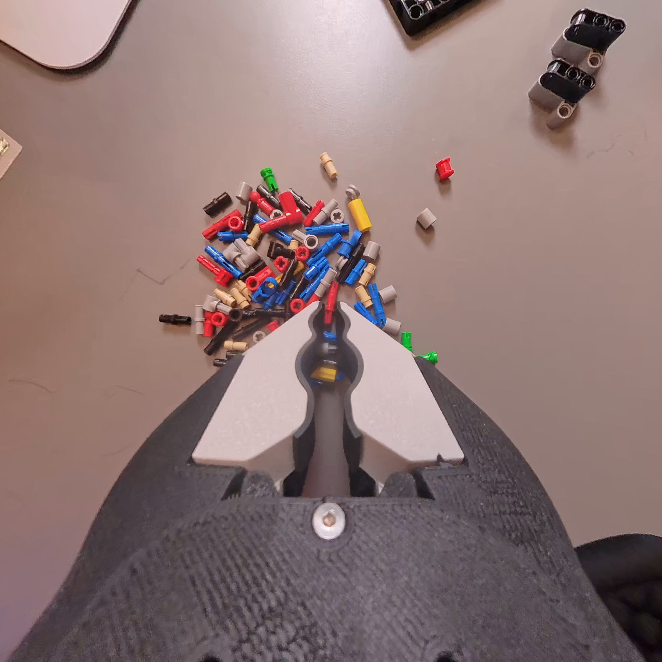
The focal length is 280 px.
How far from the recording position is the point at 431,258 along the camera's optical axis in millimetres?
154

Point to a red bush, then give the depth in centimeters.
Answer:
[443,168], 14.5 centimeters

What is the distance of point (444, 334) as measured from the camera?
155mm

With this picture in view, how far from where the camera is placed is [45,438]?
0.163 m

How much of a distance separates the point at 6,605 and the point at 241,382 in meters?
0.239

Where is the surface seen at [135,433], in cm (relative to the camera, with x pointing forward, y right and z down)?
(16.2, -11.4, 6.0)

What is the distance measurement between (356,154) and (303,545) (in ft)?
0.561

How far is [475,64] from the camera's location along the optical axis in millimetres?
148

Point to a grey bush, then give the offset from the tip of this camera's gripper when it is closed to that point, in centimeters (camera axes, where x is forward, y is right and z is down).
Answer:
(426,218), offset (-0.6, 5.0, -4.5)

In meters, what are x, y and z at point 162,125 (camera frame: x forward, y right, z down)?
(0.154, -0.094, -0.114)

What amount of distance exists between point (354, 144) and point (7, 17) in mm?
199

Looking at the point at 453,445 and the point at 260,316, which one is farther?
the point at 260,316

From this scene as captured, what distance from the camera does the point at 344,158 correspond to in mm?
153

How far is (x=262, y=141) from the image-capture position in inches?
6.04

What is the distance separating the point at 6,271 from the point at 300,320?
18.2 cm

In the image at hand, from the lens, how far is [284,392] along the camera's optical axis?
0.082 metres

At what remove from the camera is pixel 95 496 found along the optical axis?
163 mm

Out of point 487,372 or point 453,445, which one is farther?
point 487,372

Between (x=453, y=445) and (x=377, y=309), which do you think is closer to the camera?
(x=453, y=445)

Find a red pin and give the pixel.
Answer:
[331,299]

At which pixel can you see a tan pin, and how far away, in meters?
[329, 166], 0.148 meters
